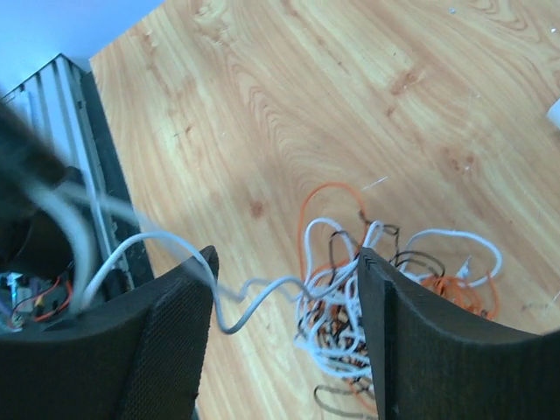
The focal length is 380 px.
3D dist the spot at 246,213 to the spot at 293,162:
6 cm
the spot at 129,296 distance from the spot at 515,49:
33 cm
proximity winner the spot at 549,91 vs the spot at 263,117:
the spot at 549,91
